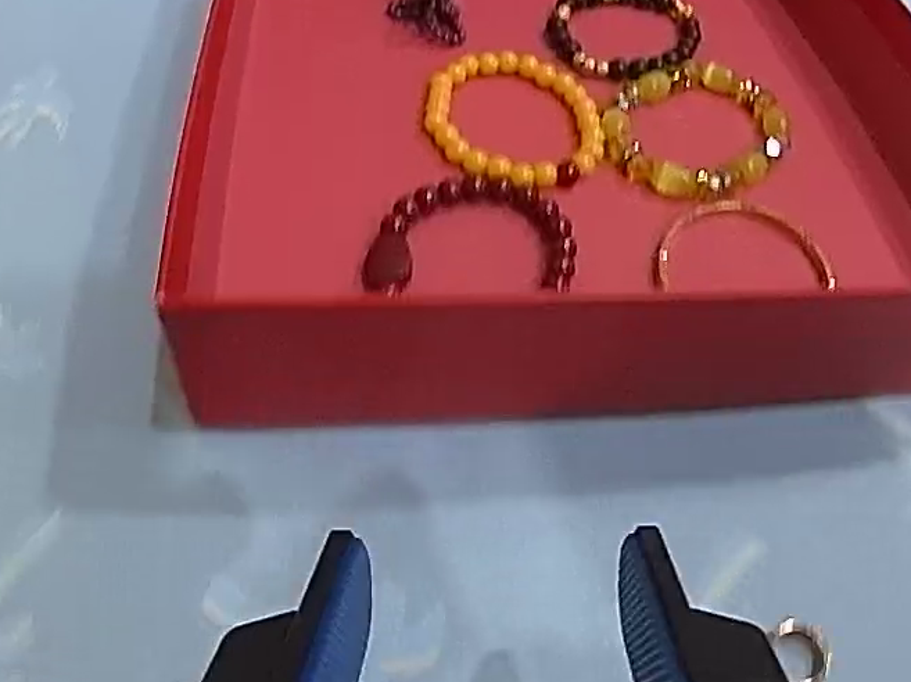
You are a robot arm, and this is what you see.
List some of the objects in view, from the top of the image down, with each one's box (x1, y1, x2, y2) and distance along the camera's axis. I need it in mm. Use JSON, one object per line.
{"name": "gold bracelet", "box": [423, 51, 605, 190], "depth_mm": 260}
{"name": "gold bracelet", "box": [602, 61, 789, 201], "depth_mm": 258}
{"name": "dark red bead bracelet", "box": [361, 176, 577, 295], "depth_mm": 222}

